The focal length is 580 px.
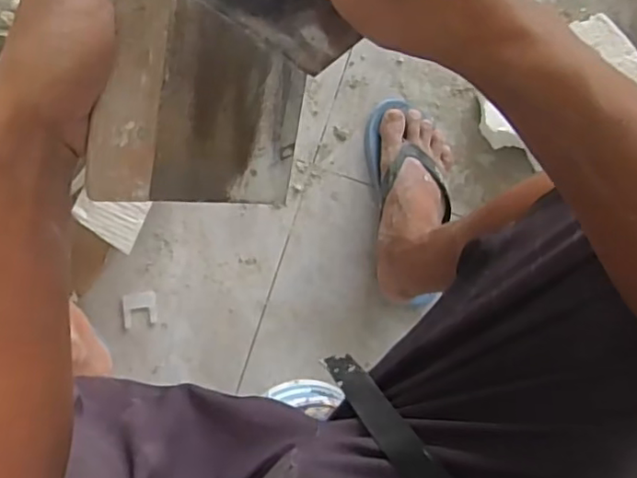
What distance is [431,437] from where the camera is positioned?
0.407 metres

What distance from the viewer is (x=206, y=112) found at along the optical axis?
317 millimetres

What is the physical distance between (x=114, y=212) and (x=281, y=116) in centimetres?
38.6

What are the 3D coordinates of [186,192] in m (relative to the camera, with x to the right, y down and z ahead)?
(-0.074, -0.028, 0.328)

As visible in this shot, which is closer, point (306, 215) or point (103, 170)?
point (103, 170)

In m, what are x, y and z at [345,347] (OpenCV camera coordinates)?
(0.035, 0.133, 0.756)

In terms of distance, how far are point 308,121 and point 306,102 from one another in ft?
0.078

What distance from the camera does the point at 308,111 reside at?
2.405ft

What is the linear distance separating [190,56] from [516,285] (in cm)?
24.1

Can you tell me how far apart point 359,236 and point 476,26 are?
53.3 centimetres

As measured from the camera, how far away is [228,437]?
19.01 inches

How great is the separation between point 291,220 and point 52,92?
491 mm

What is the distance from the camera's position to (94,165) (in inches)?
11.64

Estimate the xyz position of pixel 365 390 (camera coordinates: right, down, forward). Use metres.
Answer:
(0.036, 0.112, 0.456)

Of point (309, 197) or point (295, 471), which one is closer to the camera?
point (295, 471)

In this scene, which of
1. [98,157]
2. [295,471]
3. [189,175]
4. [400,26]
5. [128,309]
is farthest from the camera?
[128,309]

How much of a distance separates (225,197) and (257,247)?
1.304ft

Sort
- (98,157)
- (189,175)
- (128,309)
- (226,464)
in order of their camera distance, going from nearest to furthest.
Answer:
(98,157), (189,175), (226,464), (128,309)

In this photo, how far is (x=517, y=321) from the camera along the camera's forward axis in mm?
376

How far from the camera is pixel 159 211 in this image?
72.5 cm

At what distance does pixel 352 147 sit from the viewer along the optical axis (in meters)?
0.743

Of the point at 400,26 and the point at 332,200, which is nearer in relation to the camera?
the point at 400,26

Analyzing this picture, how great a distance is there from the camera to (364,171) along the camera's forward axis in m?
0.746
